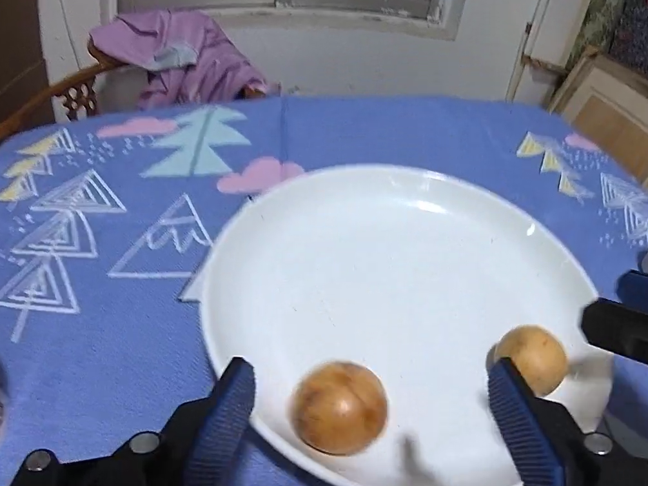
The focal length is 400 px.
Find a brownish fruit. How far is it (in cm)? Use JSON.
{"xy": [338, 408], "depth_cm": 15.8}
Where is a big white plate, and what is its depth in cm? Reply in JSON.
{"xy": [396, 271], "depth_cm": 27.6}
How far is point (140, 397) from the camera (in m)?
0.183
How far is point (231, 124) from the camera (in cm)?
38.7
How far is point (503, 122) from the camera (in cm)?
51.4
